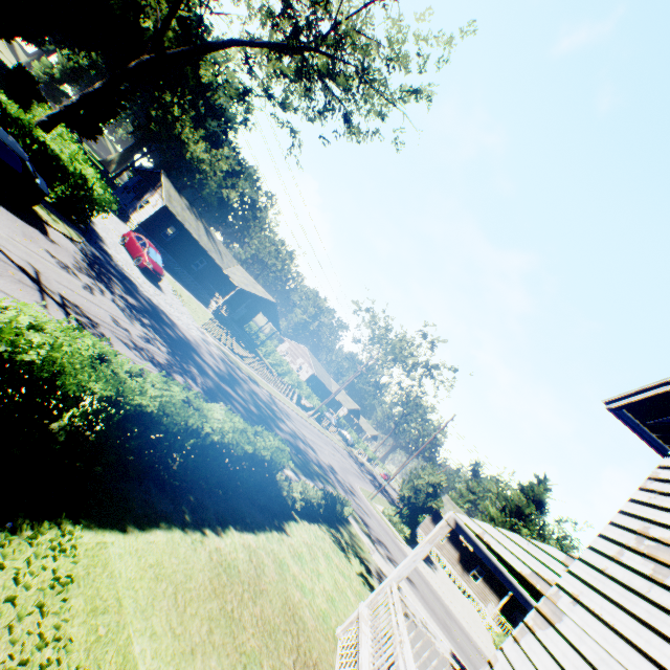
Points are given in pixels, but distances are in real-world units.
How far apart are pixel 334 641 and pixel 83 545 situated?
6996mm

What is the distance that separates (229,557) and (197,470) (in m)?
2.05

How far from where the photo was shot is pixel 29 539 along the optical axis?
13.9 ft

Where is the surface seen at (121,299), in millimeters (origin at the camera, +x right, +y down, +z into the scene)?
(-9405, -1548, 14789)

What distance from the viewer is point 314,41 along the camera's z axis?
17.0 meters

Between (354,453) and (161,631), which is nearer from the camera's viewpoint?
(161,631)

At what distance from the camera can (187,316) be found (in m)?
25.2

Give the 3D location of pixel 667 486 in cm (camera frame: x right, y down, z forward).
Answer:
(459, 209, 463)

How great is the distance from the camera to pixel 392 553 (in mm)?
22641

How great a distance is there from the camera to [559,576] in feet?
15.8

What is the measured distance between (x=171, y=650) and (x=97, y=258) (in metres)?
17.2

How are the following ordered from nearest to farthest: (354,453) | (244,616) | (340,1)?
1. (244,616)
2. (340,1)
3. (354,453)

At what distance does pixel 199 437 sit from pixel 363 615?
239 inches

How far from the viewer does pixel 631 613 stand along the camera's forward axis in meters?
3.66

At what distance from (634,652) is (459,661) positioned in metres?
7.27

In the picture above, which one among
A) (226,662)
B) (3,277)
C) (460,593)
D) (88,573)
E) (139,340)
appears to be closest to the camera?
(88,573)

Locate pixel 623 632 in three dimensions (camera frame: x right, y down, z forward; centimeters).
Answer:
(307, 317, 357)

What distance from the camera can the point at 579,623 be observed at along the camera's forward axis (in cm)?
402

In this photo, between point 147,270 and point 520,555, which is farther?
point 147,270

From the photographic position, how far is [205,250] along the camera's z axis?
3816cm

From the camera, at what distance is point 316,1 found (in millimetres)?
14828

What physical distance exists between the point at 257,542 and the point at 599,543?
7.63 m
